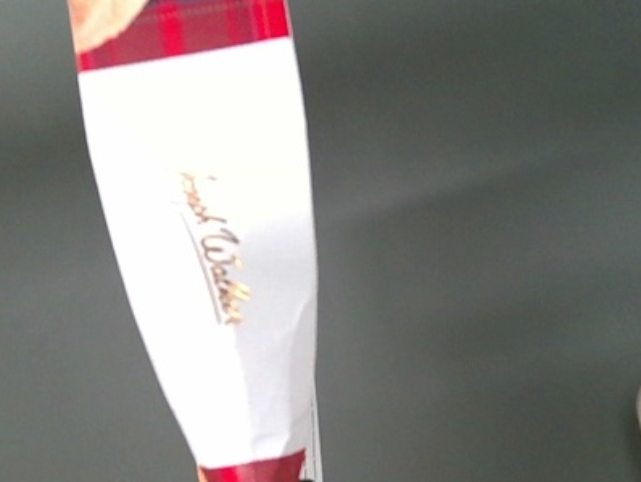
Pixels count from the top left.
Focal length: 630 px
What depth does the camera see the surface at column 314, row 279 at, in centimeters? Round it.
about 10 centimeters
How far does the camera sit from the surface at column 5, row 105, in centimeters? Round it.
about 43 centimeters
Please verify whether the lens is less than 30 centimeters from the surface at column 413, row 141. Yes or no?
no
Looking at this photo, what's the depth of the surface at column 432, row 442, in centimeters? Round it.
about 40 centimeters
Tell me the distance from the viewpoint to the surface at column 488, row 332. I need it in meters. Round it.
about 0.40 meters
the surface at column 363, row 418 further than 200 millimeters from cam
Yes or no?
yes
